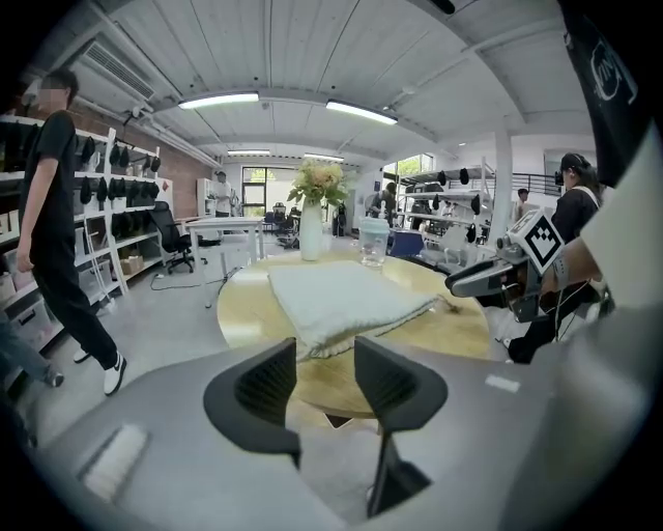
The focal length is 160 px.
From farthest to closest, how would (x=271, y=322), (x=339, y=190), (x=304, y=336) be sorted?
(x=339, y=190) → (x=271, y=322) → (x=304, y=336)

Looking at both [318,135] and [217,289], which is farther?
[318,135]

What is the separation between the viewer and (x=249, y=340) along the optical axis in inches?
6.23

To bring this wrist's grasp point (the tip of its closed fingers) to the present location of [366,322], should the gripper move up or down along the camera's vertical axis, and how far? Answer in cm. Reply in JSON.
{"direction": "down", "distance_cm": 2.5}

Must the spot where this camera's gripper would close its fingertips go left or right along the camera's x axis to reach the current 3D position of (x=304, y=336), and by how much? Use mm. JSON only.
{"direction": "left", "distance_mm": 34}

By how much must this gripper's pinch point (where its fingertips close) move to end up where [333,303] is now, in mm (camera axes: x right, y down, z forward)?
(1, 9, 120)

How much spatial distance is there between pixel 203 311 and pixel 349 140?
471.5 cm

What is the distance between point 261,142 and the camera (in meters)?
3.343

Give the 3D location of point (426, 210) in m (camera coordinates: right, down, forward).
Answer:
(2.156, -1.128, 2.973)

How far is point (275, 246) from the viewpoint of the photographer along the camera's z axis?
3903 millimetres

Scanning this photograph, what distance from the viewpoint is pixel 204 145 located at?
3.065 metres

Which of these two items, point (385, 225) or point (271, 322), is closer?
point (271, 322)

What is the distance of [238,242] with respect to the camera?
1326 mm

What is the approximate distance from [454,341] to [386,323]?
10.4 centimetres

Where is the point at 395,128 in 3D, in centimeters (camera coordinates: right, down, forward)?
(149.2, -293.7, 264.0)

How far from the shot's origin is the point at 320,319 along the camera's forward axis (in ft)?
0.625

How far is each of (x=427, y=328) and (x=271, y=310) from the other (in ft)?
0.768

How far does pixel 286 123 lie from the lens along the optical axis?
2829 millimetres

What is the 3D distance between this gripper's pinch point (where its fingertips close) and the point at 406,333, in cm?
13.7

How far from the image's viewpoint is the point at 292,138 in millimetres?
3493

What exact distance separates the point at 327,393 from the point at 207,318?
1546mm

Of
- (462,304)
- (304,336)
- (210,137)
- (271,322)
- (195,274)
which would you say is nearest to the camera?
(304,336)

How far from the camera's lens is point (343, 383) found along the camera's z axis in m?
0.125

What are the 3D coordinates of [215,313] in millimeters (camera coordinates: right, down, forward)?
(-1029, 482, 1228)

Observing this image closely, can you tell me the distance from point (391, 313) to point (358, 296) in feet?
0.204

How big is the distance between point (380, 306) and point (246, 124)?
4504mm

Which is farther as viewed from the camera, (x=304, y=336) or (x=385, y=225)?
(x=385, y=225)
